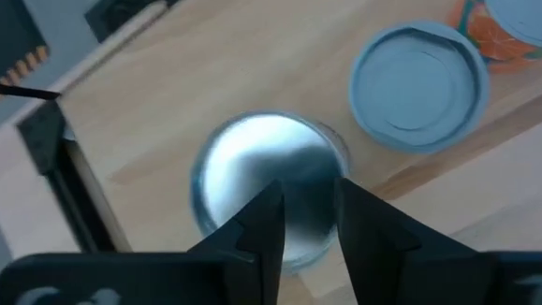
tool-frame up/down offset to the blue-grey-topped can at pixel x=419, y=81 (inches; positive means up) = 1.2
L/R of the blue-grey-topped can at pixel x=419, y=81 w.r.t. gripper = right
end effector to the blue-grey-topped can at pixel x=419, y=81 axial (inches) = 2.3
